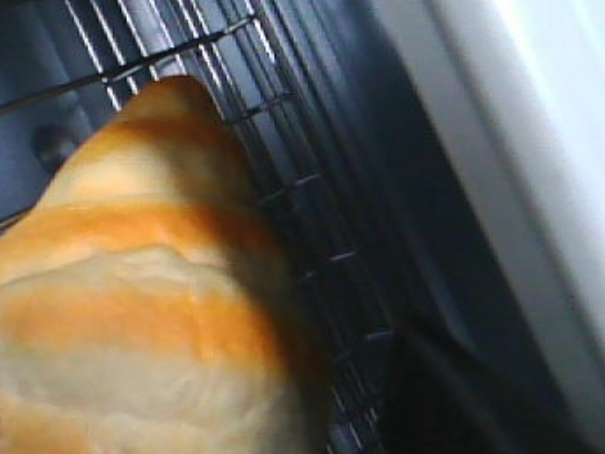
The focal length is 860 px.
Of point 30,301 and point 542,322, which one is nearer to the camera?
point 542,322

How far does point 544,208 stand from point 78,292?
0.079 m

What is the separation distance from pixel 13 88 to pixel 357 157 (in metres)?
0.128

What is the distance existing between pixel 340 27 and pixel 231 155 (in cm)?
12.7

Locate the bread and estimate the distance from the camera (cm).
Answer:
(145,361), 13.9 cm

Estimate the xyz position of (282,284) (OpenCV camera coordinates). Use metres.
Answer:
(-0.004, 0.011, 0.169)

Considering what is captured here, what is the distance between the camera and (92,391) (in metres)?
0.136

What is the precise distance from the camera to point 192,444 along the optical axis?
13.6 cm

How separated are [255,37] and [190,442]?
0.191 metres

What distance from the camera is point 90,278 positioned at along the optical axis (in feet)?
0.479

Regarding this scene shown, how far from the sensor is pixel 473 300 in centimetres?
32.2

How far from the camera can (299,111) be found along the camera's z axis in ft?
1.010

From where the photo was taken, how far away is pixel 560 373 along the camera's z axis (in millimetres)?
112

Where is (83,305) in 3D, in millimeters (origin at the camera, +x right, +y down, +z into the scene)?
(-36, 13, 142)

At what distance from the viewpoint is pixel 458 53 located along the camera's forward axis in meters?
0.100

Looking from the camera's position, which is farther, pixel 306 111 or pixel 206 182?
pixel 306 111

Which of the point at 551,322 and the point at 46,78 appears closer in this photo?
the point at 551,322

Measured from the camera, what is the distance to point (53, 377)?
13.7 centimetres
